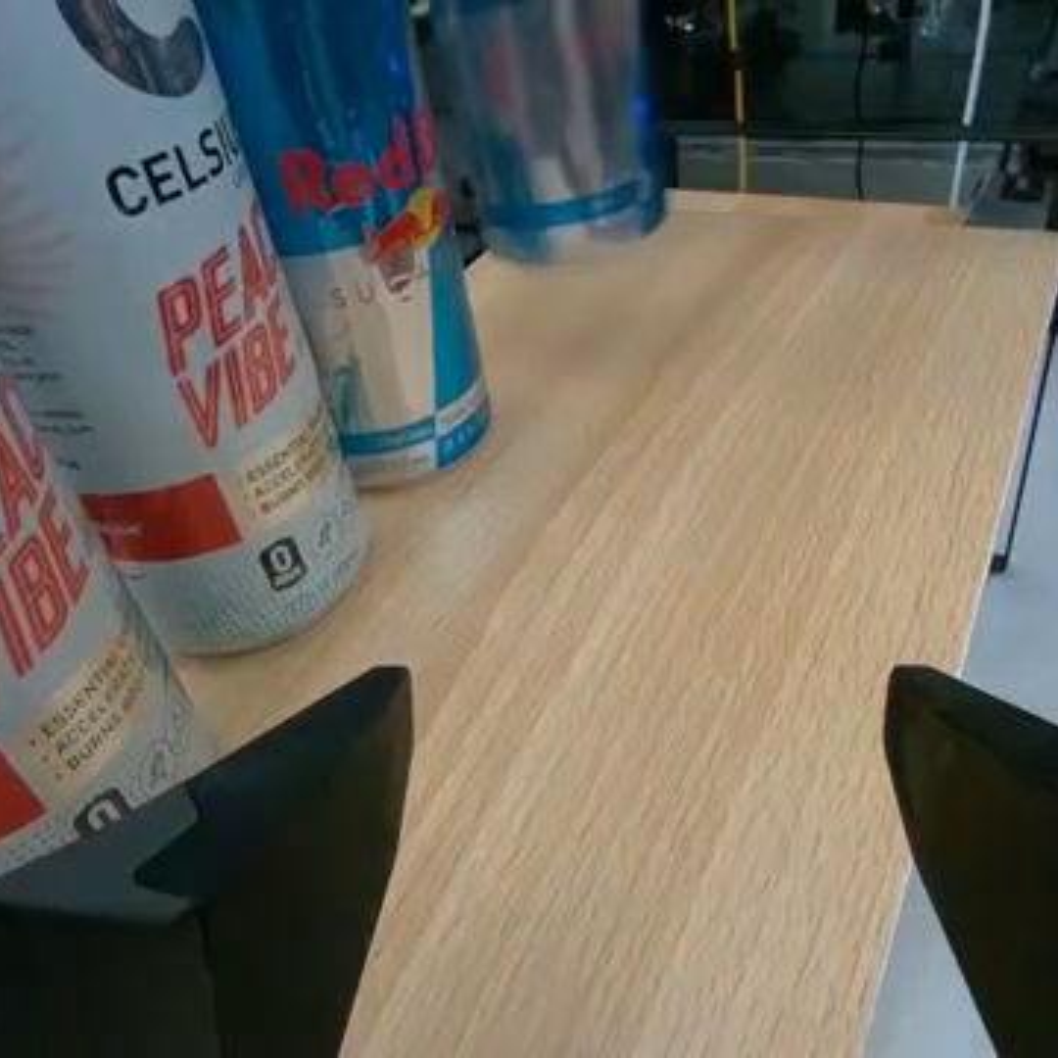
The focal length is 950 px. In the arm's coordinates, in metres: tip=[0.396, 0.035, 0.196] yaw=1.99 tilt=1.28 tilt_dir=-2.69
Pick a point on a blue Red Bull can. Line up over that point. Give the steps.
Blue Red Bull can: pixel (315, 60)
Spot straight below the gripper: (662, 951)
Error right in the picture ≈ -0.050 m
Error up in the picture ≈ 0.121 m
Picture right, in the arm's axes = (cos(yaw), sin(yaw)) = (cos(1.99), sin(1.99)) = (-0.407, 0.913)
Picture up, in the arm's axes = (-sin(yaw), cos(yaw)) = (-0.913, -0.407)
Move = error right × picture right + error up × picture up = -0.050 × (-0.407, 0.913) + 0.121 × (-0.913, -0.407) = (-0.090, -0.095) m
Goal = tip + move = (0.396, 0.035) + (-0.090, -0.095) = (0.306, -0.060) m
Distance to move = √((-0.090)² + (-0.095)²) = 0.131 m
Lined up to begin with (within 0.02 m)? 0.131 ≥ 0.02, so no
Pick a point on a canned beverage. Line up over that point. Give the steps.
Canned beverage: pixel (39, 104)
Spot straight below the gripper: (662, 951)
Error right in the picture ≈ -0.075 m
Error up in the picture ≈ 0.066 m
Picture right, in the arm's axes = (cos(yaw), sin(yaw)) = (cos(1.99), sin(1.99)) = (-0.407, 0.913)
Picture up, in the arm's axes = (-sin(yaw), cos(yaw)) = (-0.913, -0.407)
Move = error right × picture right + error up × picture up = -0.075 × (-0.407, 0.913) + 0.066 × (-0.913, -0.407) = (-0.030, -0.095) m
Goal = tip + move = (0.396, 0.035) + (-0.030, -0.095) = (0.366, -0.060) m
Distance to move = √((-0.030)² + (-0.095)²) = 0.100 m
Lined up to begin with (within 0.02 m)? 0.100 ≥ 0.02, so no
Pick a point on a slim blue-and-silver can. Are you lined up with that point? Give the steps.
Slim blue-and-silver can: pixel (542, 54)
Spot straight below the gripper: (662, 951)
Error right in the picture ≈ -0.009 m
Error up in the picture ≈ 0.172 m
Picture right, in the arm's axes = (cos(yaw), sin(yaw)) = (cos(1.99), sin(1.99)) = (-0.407, 0.913)
Picture up, in the arm's axes = (-sin(yaw), cos(yaw)) = (-0.913, -0.407)
Move = error right × picture right + error up × picture up = -0.009 × (-0.407, 0.913) + 0.172 × (-0.913, -0.407) = (-0.153, -0.078) m
Goal = tip + move = (0.396, 0.035) + (-0.153, -0.078) = (0.243, -0.043) m
Distance to move = √((-0.153)² + (-0.078)²) = 0.172 m
Lined up (within 0.02 m)? 0.172 ≥ 0.02, so no
